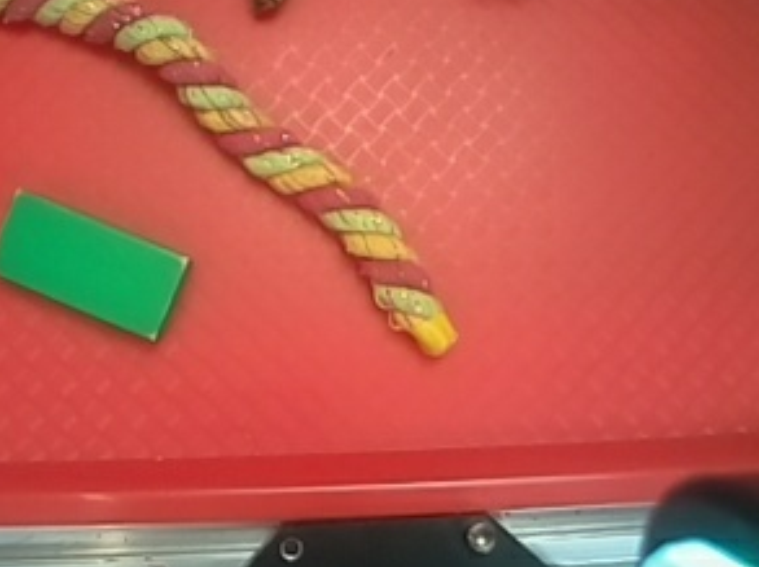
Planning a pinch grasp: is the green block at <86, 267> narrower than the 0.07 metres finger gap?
Yes.
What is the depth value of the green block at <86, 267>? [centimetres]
Approx. 27.1 centimetres.
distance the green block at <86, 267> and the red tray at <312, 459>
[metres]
Approx. 0.095 metres.
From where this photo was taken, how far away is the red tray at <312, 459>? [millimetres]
Approx. 278 millimetres.
